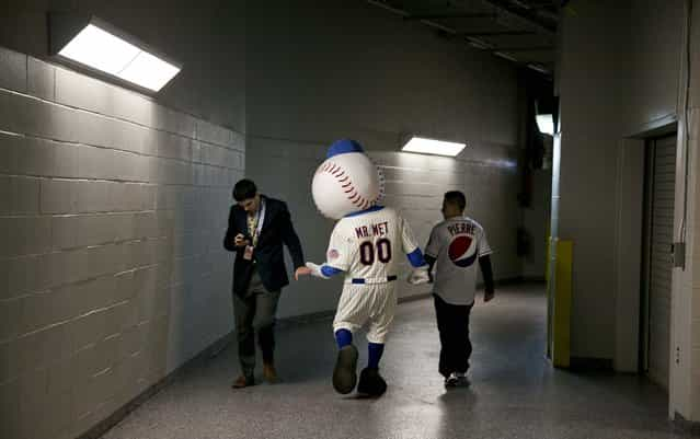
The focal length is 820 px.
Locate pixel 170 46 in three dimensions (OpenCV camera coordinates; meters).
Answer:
(-1.26, -1.21, 5.76)

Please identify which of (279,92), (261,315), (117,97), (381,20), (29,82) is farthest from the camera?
(381,20)

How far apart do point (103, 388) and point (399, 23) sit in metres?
7.25

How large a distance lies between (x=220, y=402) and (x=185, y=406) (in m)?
0.25

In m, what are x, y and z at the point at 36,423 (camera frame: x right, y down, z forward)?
(-1.42, 0.92, 3.74)

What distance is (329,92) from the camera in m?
9.44

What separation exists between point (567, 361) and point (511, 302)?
183 inches

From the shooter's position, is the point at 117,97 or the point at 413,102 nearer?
the point at 117,97

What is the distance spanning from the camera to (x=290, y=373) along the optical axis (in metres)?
6.44

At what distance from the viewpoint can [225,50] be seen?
7324 millimetres

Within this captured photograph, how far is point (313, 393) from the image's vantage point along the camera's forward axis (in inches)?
227

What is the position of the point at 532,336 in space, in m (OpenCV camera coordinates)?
(1.88, 1.21, 8.48)

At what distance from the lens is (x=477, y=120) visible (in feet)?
42.1

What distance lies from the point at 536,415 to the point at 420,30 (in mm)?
7005

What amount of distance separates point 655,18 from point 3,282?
180 inches

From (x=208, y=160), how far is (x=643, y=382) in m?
3.90

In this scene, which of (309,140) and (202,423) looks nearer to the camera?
(202,423)

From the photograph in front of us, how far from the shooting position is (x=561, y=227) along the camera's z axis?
684 centimetres

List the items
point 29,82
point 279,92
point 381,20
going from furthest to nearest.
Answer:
point 381,20, point 279,92, point 29,82

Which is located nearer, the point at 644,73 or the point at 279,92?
the point at 644,73

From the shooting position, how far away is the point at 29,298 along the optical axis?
3.62 metres

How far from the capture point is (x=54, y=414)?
3.93 meters

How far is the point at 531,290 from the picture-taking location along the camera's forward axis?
516 inches
